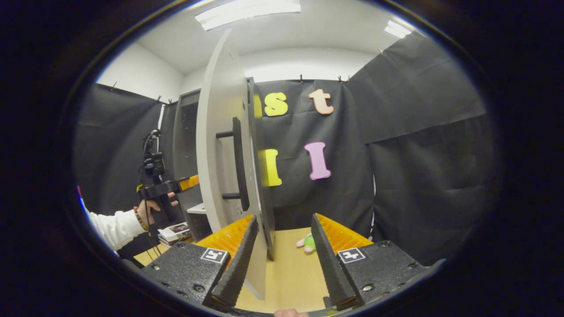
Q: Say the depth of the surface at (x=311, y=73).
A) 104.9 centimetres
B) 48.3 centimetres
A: A)
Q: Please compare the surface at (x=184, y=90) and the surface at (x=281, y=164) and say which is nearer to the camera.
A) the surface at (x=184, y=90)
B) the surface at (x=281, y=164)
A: B)
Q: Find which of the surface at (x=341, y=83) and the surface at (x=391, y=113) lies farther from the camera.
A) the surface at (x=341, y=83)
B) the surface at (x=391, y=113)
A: A)
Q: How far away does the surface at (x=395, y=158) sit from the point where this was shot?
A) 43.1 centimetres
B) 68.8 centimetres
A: B)
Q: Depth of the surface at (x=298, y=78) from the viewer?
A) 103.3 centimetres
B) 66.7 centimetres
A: A)
